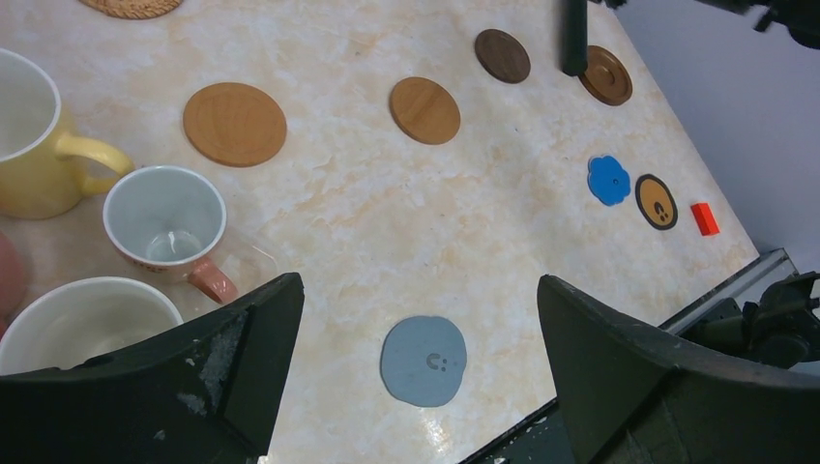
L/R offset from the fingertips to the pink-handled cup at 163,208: left 188 mm
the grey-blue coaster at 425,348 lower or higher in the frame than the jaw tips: lower
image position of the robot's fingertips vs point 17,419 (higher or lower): higher
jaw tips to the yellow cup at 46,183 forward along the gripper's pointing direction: 112 mm
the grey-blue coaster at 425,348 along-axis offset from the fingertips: 89 mm
